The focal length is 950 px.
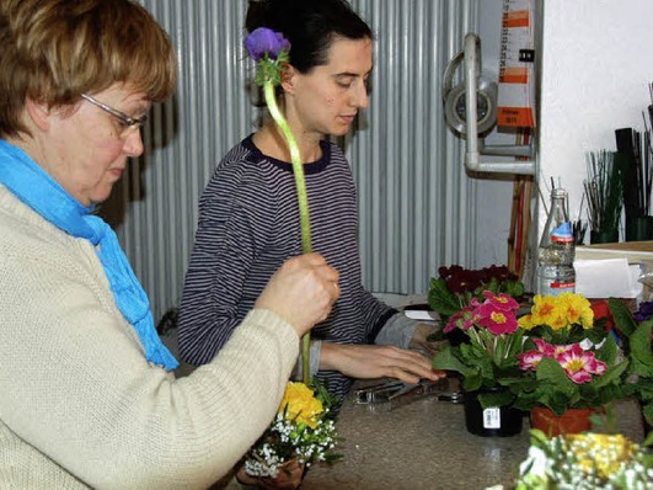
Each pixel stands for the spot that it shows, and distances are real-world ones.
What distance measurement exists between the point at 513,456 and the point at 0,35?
949 mm

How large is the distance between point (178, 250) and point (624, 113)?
2171 millimetres

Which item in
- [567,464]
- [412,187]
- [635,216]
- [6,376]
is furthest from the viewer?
[412,187]

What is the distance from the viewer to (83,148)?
1170 millimetres

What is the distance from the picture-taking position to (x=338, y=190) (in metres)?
2.07

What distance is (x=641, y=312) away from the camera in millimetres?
1559

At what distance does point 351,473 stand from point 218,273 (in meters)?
0.49

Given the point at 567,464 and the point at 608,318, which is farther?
the point at 608,318

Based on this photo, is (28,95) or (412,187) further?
(412,187)

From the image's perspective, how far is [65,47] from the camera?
1.12 metres

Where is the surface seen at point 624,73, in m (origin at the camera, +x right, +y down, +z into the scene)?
(0.69, -0.40, 2.18)

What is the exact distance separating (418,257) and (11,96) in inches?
105

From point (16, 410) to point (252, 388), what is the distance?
25 centimetres

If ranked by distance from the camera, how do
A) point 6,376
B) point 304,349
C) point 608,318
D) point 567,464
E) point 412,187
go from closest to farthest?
point 567,464, point 6,376, point 304,349, point 608,318, point 412,187

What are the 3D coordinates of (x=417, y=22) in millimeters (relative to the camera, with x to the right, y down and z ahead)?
(340, -830, 3529)

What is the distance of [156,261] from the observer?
13.0 ft

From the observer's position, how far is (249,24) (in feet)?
6.54

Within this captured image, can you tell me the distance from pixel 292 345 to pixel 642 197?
126 cm

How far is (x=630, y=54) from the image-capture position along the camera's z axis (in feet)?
7.16

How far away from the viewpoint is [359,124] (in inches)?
143

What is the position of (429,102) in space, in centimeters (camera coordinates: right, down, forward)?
(39, -54, 359)

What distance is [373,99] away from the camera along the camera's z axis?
11.9 ft

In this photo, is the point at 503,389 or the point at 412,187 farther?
the point at 412,187
